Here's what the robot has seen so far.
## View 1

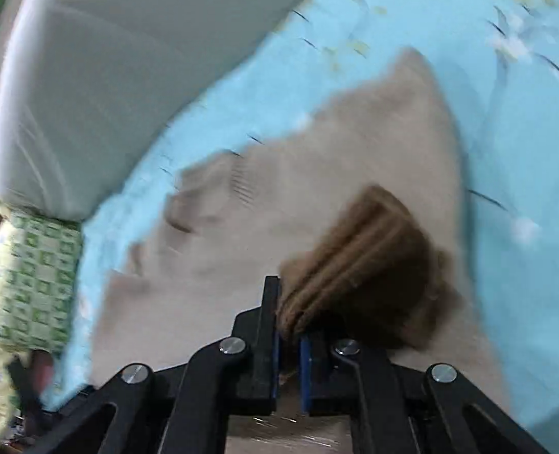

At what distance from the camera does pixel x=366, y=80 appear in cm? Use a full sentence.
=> The distance from the camera to pixel x=366, y=80 is 20.4 cm.
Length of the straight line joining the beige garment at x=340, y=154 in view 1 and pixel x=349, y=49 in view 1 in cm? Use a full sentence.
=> The beige garment at x=340, y=154 in view 1 and pixel x=349, y=49 in view 1 sit about 11.4 cm from each other.
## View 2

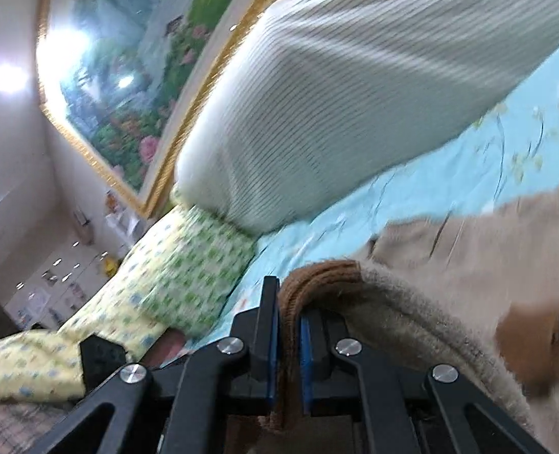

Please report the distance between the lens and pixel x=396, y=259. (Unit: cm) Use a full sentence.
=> The estimated depth of pixel x=396, y=259 from the camera is 39.6 cm.
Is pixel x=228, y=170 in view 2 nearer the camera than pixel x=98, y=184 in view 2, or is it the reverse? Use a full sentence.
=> Of pixel x=228, y=170 in view 2 and pixel x=98, y=184 in view 2, the camera is closer to pixel x=228, y=170 in view 2.
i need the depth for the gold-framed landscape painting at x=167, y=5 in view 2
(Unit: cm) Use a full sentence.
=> From the lens, the gold-framed landscape painting at x=167, y=5 in view 2 is about 72.0 cm away.
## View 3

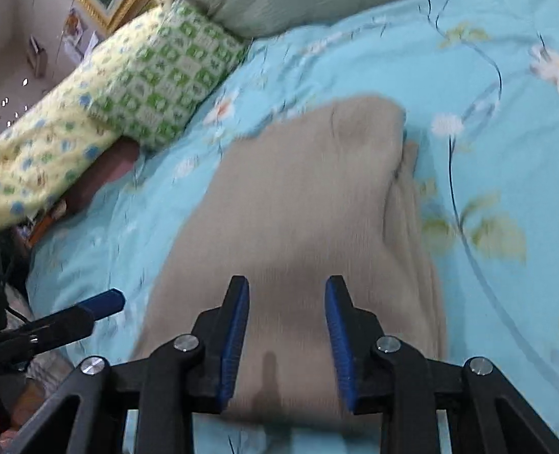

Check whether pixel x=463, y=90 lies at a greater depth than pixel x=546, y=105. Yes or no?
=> yes
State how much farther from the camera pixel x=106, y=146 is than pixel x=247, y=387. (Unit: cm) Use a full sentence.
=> Relative to the camera, pixel x=106, y=146 is deeper than pixel x=247, y=387 by 40.8 cm.
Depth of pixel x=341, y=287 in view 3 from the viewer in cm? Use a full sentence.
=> Measured from the camera, pixel x=341, y=287 in view 3 is 11.2 cm away.
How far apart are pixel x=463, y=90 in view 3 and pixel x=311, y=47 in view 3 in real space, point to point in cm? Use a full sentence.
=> The 3D distance between pixel x=463, y=90 in view 3 and pixel x=311, y=47 in view 3 comes to 29.1 cm.
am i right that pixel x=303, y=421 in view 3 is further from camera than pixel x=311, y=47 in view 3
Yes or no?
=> no
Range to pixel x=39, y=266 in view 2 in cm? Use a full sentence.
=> Pixel x=39, y=266 in view 2 appears at a camera distance of 234.7 cm.
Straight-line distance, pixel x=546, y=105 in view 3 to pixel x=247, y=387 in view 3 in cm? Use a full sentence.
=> In the real scene, pixel x=546, y=105 in view 3 and pixel x=247, y=387 in view 3 are separated by 31.8 cm, point to point.
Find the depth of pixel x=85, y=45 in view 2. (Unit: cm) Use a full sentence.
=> Pixel x=85, y=45 in view 2 has a depth from the camera of 95.6 cm.
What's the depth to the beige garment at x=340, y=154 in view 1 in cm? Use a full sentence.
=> From the lens, the beige garment at x=340, y=154 in view 1 is about 18.5 cm away.
